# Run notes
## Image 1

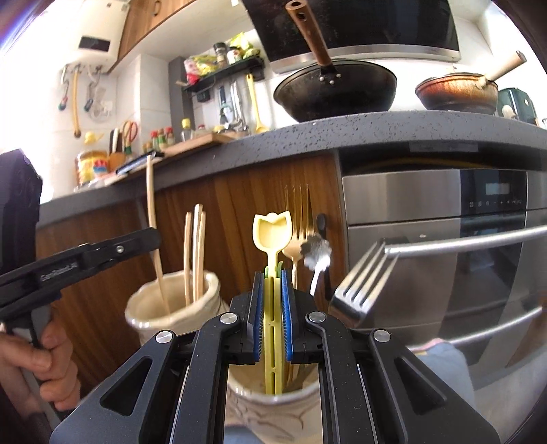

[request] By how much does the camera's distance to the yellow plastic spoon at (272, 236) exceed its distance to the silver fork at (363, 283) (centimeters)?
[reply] 2.5
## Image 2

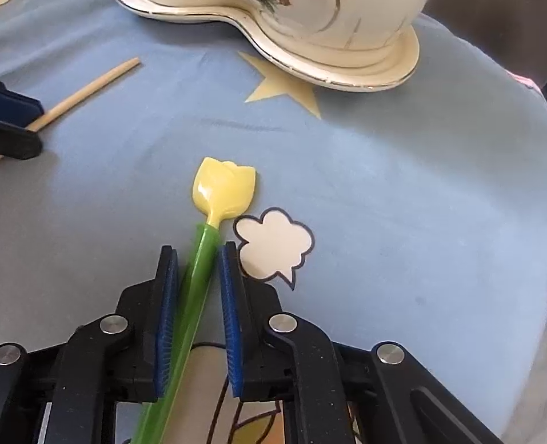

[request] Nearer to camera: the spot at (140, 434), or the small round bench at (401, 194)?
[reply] spot at (140, 434)
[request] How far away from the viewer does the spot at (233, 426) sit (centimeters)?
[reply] 10.8
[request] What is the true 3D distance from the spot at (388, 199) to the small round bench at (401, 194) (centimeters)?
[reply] 0.8
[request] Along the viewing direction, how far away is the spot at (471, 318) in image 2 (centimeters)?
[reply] 13.3
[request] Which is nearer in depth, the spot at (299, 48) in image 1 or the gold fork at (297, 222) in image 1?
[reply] gold fork at (297, 222) in image 1
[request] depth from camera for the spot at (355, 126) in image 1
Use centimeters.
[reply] 24.1
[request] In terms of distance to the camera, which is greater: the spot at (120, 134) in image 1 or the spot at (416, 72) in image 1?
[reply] spot at (120, 134) in image 1
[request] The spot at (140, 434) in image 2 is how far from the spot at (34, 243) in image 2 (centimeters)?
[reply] 8.6
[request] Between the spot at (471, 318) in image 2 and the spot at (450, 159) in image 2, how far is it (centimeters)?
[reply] 7.7
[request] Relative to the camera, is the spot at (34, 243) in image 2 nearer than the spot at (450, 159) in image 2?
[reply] yes
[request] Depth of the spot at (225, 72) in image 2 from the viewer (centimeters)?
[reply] 16.6
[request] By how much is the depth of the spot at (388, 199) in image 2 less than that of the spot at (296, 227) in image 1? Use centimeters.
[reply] 18.9
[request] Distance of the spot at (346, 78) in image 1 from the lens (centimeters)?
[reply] 35.4
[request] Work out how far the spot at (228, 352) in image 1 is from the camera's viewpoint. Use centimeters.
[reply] 6.5
